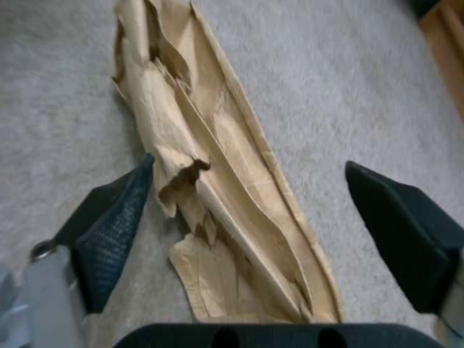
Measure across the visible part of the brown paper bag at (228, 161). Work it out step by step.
Actual size ≈ 6.8 cm
Edge pixels: (158, 192), (267, 145)
Apparent size = sqrt((267 - 158)^2 + (192 - 145)^2) = 119 px
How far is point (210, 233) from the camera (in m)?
0.134
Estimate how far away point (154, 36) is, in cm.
13.6
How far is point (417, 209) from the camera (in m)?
0.082
